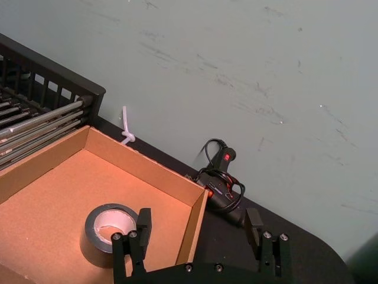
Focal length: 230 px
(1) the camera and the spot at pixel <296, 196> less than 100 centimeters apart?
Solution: Yes.
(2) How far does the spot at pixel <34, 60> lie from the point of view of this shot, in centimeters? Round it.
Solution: Approx. 32 centimeters.
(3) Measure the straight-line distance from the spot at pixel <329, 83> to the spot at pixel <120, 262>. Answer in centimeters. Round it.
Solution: Approx. 36 centimeters.
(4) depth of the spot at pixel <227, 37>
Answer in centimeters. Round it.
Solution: Approx. 35 centimeters.
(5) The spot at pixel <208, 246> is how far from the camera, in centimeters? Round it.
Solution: Approx. 30 centimeters.
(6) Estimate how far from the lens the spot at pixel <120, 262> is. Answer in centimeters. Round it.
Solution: Approx. 14 centimeters.
